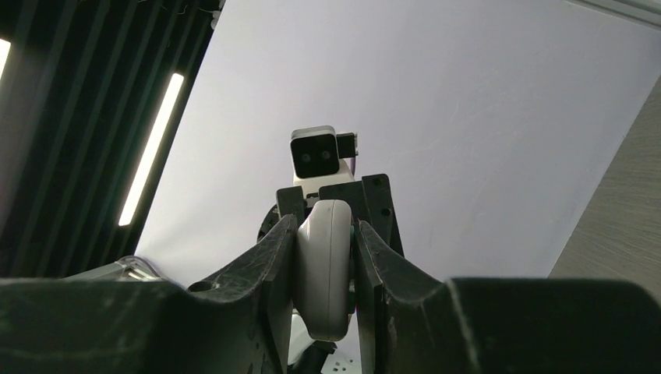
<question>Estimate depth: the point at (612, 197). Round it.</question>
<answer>23 in</answer>
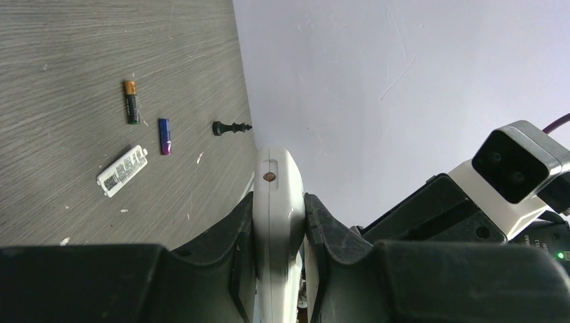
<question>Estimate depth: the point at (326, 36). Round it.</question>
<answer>24 in</answer>
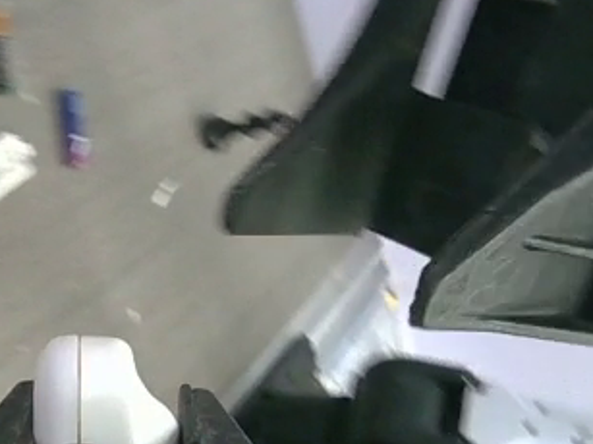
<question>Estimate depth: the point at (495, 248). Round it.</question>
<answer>8 in</answer>
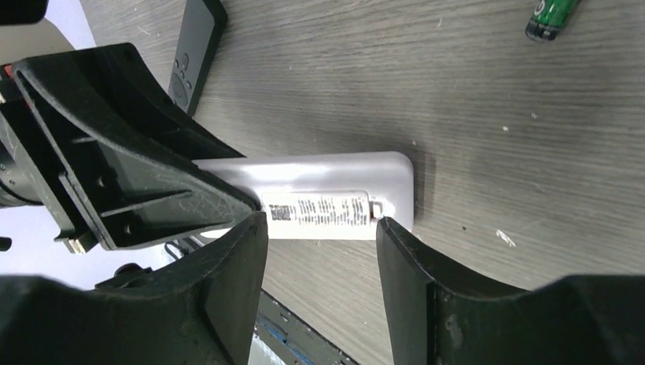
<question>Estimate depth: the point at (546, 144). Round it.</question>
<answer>5 in</answer>
